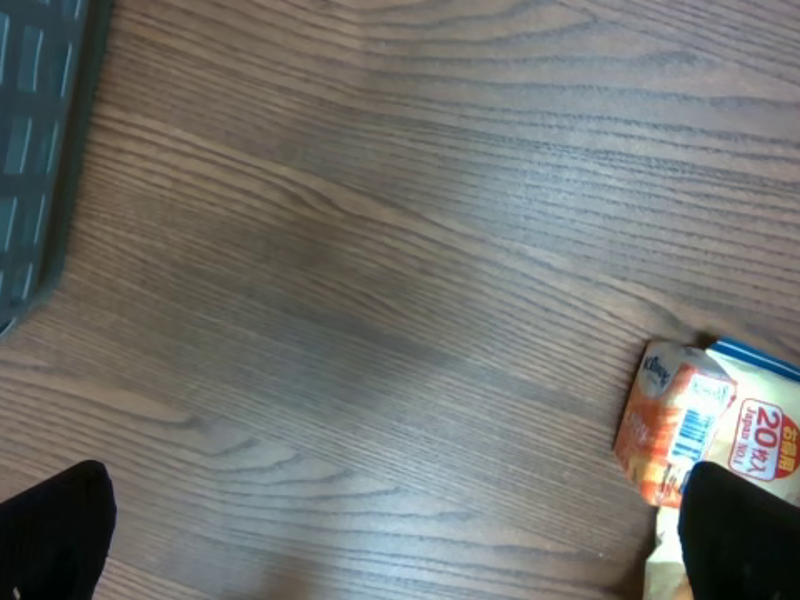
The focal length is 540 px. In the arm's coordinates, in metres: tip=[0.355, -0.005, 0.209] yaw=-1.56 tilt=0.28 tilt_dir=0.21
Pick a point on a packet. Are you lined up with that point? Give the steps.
Packet: at (682, 389)
Spot straight below the gripper: (408, 292)
Offset right in the image ≈ 0.135 m
Offset up in the image ≈ -0.036 m
Image right, in the arm's axes = (cos(yaw), sin(yaw)) = (cos(-1.56), sin(-1.56)) = (0.011, -1.000)
Image up, in the arm's axes = (-sin(yaw), cos(yaw)) = (1.000, 0.011)
Move = offset right × image right + offset up × image up = 0.135 × (0.011, -1.000) + (-0.036) × (1.000, 0.011) = (-0.035, -0.135) m
New position = tip + move = (0.355, -0.005) + (-0.035, -0.135) = (0.320, -0.140) m
Length of the move = √((-0.035)² + (-0.135)²) = 0.139 m
Lined up (within 0.02 m)? 0.139 ≥ 0.02, so no
